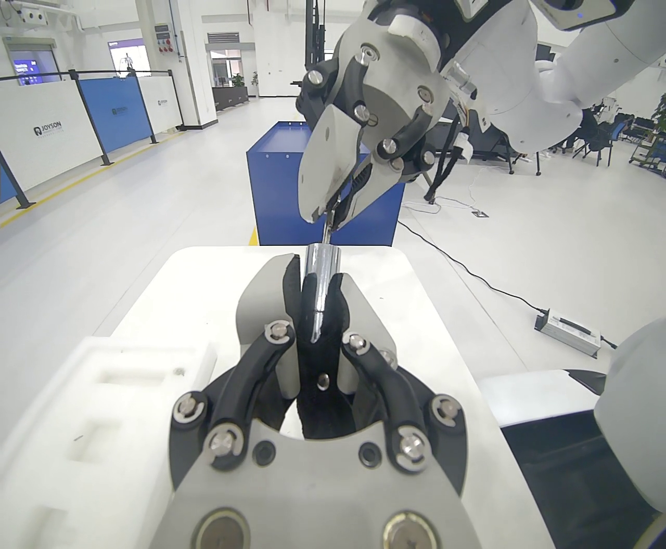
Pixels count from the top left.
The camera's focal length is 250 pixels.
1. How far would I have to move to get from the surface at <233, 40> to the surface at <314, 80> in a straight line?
7216 mm.
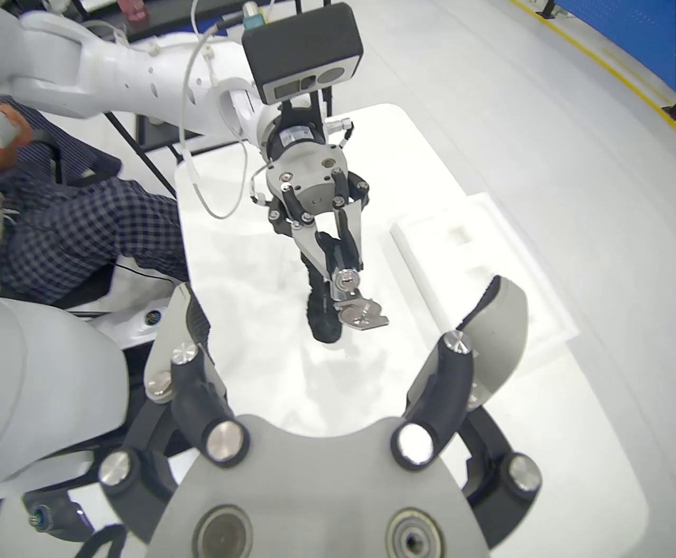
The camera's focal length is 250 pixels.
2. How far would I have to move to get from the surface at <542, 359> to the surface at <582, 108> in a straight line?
2090 mm.
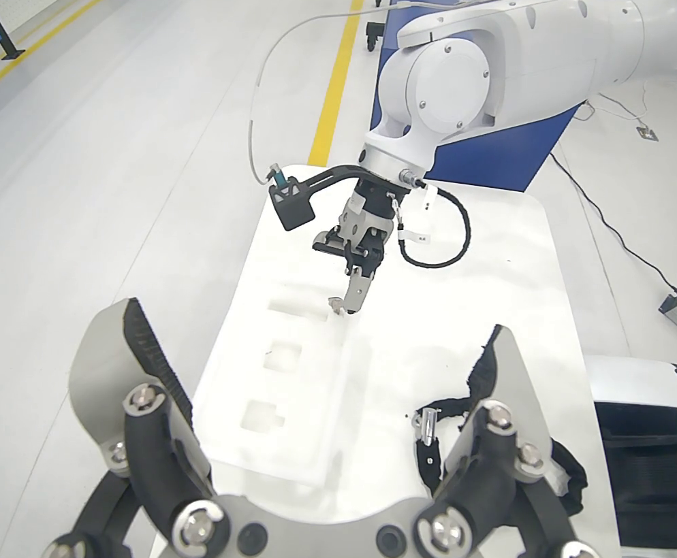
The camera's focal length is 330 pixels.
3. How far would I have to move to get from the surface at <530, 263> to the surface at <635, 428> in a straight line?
510 mm.
